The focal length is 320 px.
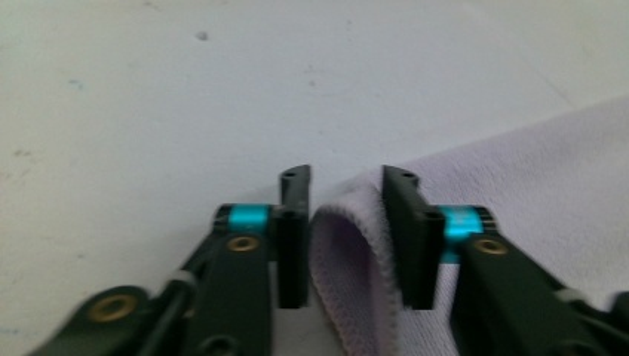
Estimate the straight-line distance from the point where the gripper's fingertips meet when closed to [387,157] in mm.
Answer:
35

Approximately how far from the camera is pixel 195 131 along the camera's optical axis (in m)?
0.12

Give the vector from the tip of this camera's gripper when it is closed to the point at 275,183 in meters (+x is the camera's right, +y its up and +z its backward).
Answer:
(-0.024, 0.006, -0.006)

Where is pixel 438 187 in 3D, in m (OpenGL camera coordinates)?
(0.046, -0.004, -0.121)

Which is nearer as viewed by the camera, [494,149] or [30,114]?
[30,114]

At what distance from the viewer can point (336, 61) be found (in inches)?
6.51

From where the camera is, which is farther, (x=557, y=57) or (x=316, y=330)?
(x=557, y=57)

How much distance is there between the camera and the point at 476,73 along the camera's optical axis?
18.5 centimetres

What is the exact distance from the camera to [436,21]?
20.9 centimetres

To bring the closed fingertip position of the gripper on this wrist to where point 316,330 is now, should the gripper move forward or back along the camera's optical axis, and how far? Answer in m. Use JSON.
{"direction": "back", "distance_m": 0.030}

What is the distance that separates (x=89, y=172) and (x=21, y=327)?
4.7cm

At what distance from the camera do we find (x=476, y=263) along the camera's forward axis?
0.209 ft

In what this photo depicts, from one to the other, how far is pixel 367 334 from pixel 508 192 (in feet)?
0.28

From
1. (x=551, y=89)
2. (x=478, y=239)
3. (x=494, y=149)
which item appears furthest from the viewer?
(x=551, y=89)

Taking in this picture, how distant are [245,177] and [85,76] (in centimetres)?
8.0

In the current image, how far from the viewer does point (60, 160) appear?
4.24 inches

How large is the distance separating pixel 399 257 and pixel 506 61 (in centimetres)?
17.8

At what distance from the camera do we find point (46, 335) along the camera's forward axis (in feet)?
0.27

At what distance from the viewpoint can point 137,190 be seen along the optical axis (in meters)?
0.11

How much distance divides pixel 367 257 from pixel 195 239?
2.13 inches

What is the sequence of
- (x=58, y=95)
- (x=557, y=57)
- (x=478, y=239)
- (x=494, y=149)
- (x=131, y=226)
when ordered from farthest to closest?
(x=557, y=57)
(x=494, y=149)
(x=58, y=95)
(x=131, y=226)
(x=478, y=239)

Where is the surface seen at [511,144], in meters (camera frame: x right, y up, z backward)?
(0.092, 0.016, -0.149)

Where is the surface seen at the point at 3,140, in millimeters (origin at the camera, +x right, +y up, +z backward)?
(-105, 13, -108)

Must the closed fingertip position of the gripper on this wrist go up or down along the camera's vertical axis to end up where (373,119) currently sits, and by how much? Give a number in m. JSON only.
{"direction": "up", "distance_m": 0.034}

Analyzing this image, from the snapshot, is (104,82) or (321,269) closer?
(321,269)

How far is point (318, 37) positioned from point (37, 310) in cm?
16.1

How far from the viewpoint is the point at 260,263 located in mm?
63
